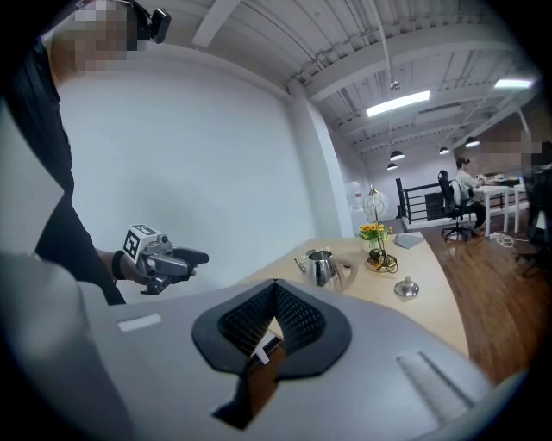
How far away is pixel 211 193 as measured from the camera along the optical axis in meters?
0.728

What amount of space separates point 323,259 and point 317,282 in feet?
0.299

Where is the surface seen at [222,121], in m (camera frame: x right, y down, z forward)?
(-0.419, -0.735, 0.812)

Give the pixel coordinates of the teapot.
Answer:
(323, 268)

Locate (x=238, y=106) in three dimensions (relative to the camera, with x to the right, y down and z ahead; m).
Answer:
(-0.347, -0.998, 0.930)

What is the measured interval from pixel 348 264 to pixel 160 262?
21.64 inches

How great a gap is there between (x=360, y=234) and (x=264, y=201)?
0.723 meters

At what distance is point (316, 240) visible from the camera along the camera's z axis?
1233 millimetres

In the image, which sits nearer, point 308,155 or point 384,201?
point 384,201

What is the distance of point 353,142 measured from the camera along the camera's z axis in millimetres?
3852

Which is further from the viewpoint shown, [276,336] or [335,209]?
[335,209]

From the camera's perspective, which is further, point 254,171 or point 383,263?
point 254,171

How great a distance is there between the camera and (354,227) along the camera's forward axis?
1840 mm

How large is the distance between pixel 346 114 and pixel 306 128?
1961mm

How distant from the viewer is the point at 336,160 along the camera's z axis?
1676 mm

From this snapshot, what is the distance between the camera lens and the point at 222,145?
0.807 meters

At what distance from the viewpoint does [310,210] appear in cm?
144.9

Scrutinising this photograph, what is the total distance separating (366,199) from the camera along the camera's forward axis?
0.554m
